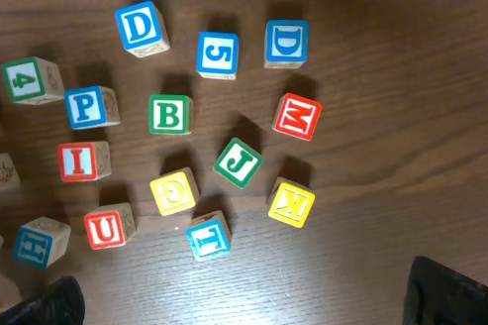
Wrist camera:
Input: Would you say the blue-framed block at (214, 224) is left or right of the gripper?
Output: left
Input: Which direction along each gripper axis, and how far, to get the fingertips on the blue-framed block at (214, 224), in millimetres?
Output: left: 17 mm; down: 74 mm; forward: 152 mm
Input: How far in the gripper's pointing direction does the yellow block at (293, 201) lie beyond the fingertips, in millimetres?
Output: 156 mm
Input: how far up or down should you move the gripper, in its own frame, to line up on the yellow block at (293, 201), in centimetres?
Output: down: 5.5 cm
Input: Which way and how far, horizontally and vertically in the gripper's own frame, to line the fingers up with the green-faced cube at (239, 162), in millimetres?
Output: right: 3 mm; down: 25 mm
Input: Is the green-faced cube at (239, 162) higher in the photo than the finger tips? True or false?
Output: true
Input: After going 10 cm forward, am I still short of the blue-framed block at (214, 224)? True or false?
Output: true
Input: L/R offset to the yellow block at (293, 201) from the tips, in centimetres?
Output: right: 4.7 cm
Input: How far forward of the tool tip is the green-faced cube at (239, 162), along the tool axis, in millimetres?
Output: 166 mm
